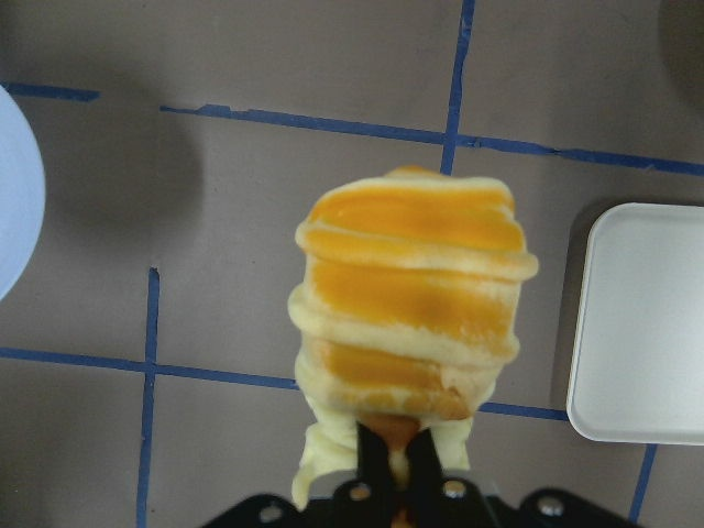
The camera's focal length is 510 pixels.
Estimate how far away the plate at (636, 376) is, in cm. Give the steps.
True size ≈ 22.3 cm
Opposite edges: (635, 204), (635, 441)
Size in pixels = 441 - 204 = 237 px
Depth = focal length * true size / size in pixels = 510 * 22.3 / 237 = 48.0 cm
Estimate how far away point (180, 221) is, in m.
0.453
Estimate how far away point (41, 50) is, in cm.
42.8
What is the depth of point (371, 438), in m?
0.142
